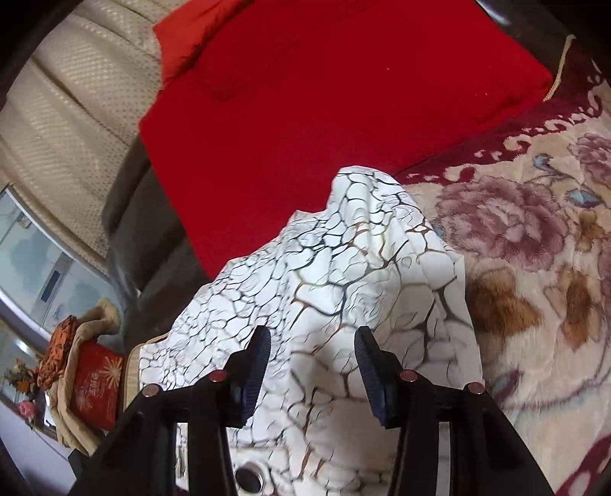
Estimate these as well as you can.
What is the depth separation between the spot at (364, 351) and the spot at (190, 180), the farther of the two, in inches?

13.6 inches.

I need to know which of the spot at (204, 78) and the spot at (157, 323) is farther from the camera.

The spot at (157, 323).

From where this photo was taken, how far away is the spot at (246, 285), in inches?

13.7 inches.

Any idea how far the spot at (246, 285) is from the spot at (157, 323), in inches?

20.7 inches.

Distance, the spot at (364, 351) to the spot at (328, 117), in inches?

15.2 inches.

